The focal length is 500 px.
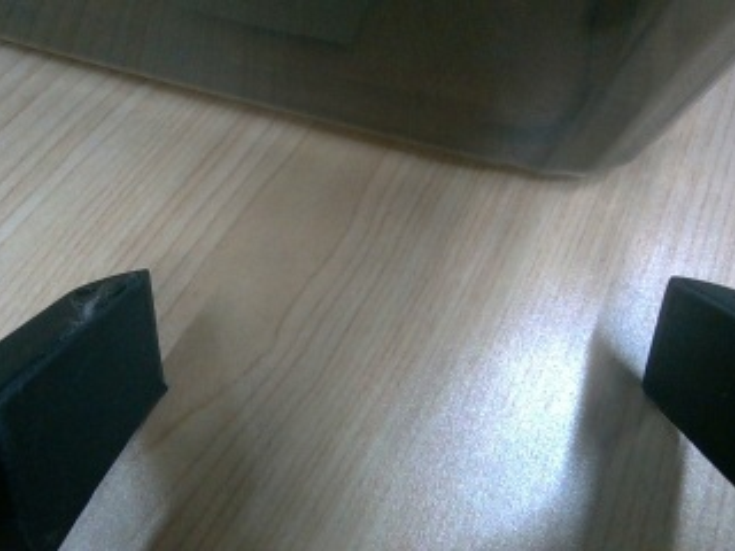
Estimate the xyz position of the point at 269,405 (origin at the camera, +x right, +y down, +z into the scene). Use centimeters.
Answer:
(-1.9, 2.5, 9.4)

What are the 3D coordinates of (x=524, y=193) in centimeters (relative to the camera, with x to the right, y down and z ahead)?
(3.7, -1.9, 11.7)

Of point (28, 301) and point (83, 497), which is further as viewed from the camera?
point (28, 301)

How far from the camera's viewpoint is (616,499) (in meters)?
0.089

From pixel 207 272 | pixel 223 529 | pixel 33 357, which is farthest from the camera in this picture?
pixel 207 272

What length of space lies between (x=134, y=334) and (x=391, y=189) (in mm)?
65

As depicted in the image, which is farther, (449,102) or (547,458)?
(449,102)

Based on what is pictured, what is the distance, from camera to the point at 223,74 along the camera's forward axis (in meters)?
0.121

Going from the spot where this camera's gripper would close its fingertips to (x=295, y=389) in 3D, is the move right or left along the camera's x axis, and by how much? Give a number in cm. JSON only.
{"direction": "left", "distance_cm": 2.1}

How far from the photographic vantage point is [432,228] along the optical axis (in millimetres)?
112

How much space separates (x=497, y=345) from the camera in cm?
10.1

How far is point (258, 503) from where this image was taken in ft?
0.285

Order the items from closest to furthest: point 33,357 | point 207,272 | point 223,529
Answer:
point 33,357 → point 223,529 → point 207,272

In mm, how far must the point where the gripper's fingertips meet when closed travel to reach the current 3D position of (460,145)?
42

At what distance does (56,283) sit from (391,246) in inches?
2.82

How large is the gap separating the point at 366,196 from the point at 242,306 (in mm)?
38

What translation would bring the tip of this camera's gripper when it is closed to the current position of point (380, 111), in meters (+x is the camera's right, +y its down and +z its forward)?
(-0.004, -0.047, 0.005)

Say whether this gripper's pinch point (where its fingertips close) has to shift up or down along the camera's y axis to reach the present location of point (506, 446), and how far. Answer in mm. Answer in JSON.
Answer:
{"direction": "down", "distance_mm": 24}

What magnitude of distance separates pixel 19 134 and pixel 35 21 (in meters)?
0.029

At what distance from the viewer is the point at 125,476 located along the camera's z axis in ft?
0.288

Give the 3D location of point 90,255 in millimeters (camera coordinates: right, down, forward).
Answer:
(-60, -4, 106)

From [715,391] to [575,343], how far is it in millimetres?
29

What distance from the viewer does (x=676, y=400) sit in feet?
0.266

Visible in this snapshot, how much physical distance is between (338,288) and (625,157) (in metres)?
0.075

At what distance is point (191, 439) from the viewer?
9.1 centimetres

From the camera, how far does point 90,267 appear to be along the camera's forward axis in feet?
0.344
